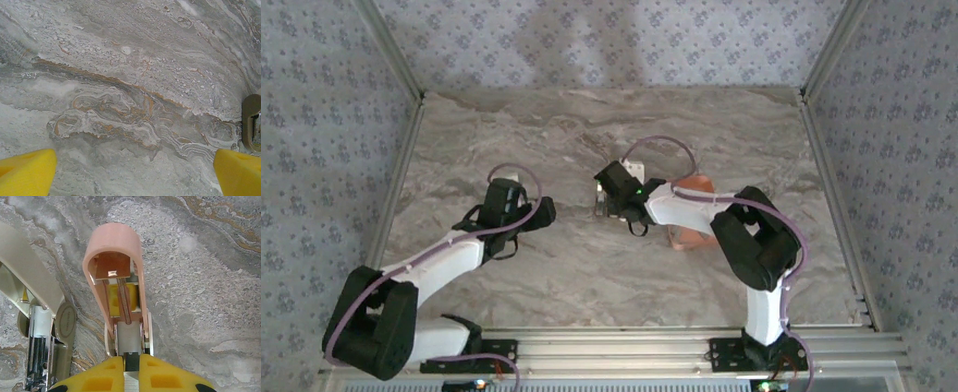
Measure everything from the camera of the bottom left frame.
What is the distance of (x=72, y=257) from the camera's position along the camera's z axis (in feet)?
0.45

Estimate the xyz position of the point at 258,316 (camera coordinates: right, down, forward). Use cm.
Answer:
(8.4, 1.5, 11.6)

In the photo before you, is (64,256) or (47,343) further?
(64,256)

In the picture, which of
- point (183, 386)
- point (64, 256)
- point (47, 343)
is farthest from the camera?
point (64, 256)

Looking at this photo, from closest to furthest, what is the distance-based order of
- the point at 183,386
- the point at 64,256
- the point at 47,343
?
1. the point at 183,386
2. the point at 47,343
3. the point at 64,256

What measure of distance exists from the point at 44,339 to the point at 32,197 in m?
0.12

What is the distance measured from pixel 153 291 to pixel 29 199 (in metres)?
0.13

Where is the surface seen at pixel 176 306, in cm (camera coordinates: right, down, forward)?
(3.2, 0.9, 12.3)

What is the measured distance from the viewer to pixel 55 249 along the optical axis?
139 millimetres

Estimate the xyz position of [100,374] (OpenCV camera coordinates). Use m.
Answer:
(-0.012, 0.033, 0.071)

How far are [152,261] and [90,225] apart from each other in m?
0.06

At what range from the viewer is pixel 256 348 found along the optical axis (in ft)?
0.37

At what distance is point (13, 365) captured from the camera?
5.11 inches

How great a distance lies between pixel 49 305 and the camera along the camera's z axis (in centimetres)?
9.7

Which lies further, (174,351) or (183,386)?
(174,351)

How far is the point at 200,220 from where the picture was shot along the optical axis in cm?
12.9

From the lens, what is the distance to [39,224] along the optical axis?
144 mm

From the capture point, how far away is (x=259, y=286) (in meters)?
0.12

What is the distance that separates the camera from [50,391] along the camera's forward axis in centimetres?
6.0

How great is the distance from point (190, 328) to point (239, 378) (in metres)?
0.04

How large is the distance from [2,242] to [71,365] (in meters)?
0.09
